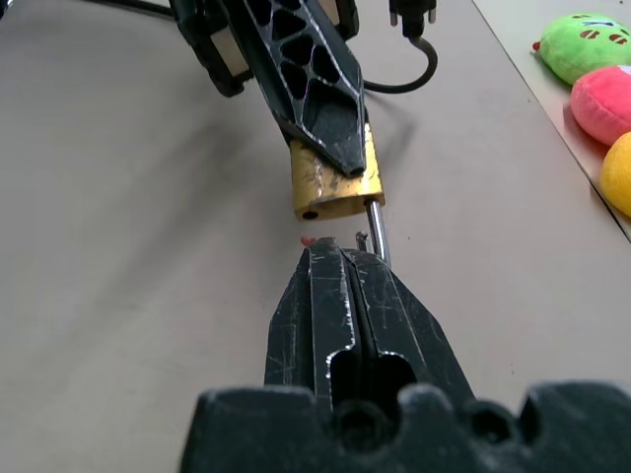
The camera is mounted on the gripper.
the spot at (39,364) depth from viewpoint (millimeters): 129
depth to the spot at (295,113) (millimeters): 102
viewer distance to the spot at (171,289) (millimeters): 158
camera distance difference the spot at (435,148) vs the spot at (204,184) (millimeters): 68
camera range to the spot at (126,179) (millimeters): 182
lens-to-spot at (508,399) distance (millimeters): 174
